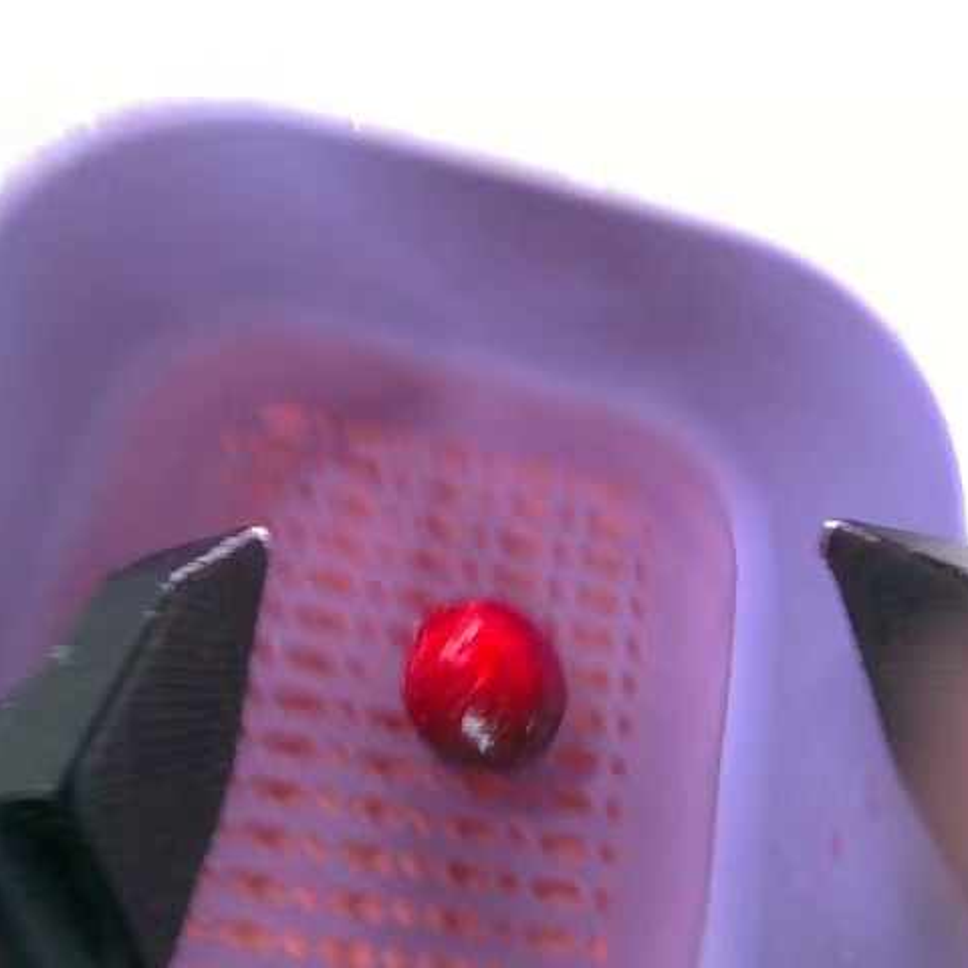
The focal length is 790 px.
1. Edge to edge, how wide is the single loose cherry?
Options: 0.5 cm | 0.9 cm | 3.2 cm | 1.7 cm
3.2 cm
